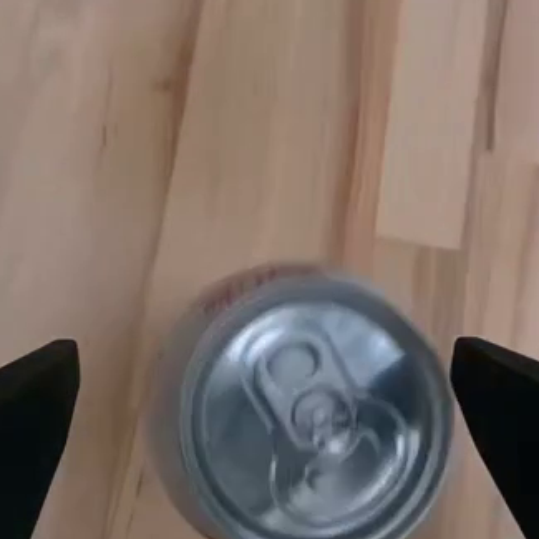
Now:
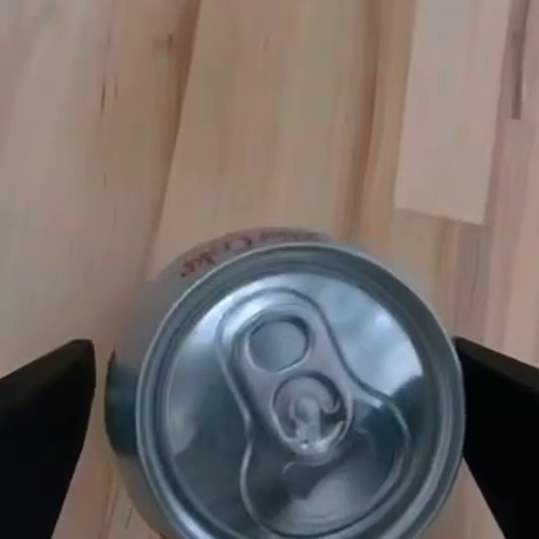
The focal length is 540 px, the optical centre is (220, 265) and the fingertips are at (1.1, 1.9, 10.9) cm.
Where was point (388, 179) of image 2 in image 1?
[371, 209]
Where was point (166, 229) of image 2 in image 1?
[164, 253]
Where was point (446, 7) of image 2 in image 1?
[424, 52]
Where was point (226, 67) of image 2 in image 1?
[218, 106]
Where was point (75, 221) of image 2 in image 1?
[79, 246]
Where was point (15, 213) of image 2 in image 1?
[24, 240]
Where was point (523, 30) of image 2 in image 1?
[495, 74]
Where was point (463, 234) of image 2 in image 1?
[440, 259]
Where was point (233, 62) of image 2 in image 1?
[225, 101]
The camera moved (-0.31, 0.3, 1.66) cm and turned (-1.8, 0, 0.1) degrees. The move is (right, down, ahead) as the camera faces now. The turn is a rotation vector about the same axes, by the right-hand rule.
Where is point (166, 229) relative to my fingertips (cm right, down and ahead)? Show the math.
Same point in image 1: (164, 253)
Lens distortion: small
With the camera's turn undone = (164, 253) rotated by (1.8, 0, -0.1) degrees = (164, 236)
Shift in y = 236 - 229 = 7 px, too small to triangulate
Depth by eye ≈ 20.9 cm
Right of the camera = (x - centre x) * depth / focal length = (166 - 220) * 20.9 / 540 = -2.1 cm
Down from the camera = (y - centre y) * depth / focal length = (229 - 265) * 20.9 / 540 = -1.4 cm
From the fingertips = (right, down, depth) - fingertips = (-2.1, -1.4, 20.9) - (1.1, 1.9, 10.9) = (-3.2, -3.3, 10.0) cm
Between the fingers? no
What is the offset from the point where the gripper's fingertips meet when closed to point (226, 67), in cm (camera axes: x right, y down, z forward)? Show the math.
Same point in image 1: (218, 106)
Lens distortion: small, but the parallax is too slight for a reliable depth
Depth by eye ≈ 22.1 cm
Right of the camera = (x - centre x) * depth / focal length = (226 - 220) * 22.1 / 540 = 0.2 cm
Down from the camera = (y - centre y) * depth / focal length = (67 - 265) * 22.1 / 540 = -8.1 cm
From the fingertips = (right, down, depth) - fingertips = (0.2, -8.1, 22.1) - (1.1, 1.9, 10.9) = (-0.9, -10.0, 11.2) cm
Between the fingers? no
